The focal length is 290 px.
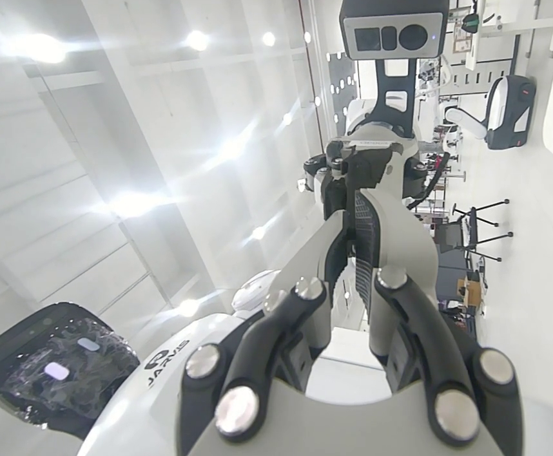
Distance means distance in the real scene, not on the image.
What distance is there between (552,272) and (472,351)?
2.580 meters

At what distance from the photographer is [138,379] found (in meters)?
0.481

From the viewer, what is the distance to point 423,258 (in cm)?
9.0

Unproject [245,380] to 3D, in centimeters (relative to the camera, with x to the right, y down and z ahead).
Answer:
(-0.6, 3.3, 6.9)

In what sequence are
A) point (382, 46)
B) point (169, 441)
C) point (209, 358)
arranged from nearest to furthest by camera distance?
point (209, 358) → point (382, 46) → point (169, 441)

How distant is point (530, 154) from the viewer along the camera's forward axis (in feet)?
6.913

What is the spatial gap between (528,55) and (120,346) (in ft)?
11.828

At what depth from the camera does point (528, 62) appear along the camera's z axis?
84.53 inches

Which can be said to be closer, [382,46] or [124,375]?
[382,46]

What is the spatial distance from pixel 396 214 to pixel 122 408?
494mm

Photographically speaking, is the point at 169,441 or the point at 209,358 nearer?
the point at 209,358

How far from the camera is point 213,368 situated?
0.078m

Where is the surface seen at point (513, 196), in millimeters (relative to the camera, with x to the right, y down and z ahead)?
(2522, -333, 2527)

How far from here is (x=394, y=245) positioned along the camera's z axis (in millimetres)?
93

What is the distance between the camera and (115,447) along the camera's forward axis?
0.430 m

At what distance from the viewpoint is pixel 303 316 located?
85 mm

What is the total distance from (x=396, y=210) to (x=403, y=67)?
17.9cm

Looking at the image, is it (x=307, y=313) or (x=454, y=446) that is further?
(x=307, y=313)

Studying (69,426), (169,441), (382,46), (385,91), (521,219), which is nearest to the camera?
(382,46)

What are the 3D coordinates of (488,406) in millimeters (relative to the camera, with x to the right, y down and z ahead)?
(46, 40, 56)

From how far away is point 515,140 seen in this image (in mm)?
2271

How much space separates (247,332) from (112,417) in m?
0.478

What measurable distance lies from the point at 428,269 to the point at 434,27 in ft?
0.502
